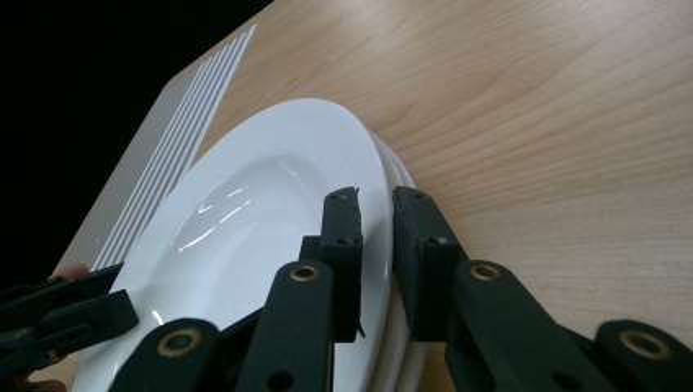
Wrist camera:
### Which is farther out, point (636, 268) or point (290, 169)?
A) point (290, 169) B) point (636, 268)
A

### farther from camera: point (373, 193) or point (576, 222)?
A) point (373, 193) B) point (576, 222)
B

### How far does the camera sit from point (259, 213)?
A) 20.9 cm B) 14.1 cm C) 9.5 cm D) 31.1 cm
A

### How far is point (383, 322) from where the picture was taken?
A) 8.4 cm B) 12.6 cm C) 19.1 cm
A

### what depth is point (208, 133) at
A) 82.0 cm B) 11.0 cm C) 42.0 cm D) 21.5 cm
C

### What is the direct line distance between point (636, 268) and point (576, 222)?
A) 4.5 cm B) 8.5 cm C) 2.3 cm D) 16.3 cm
C

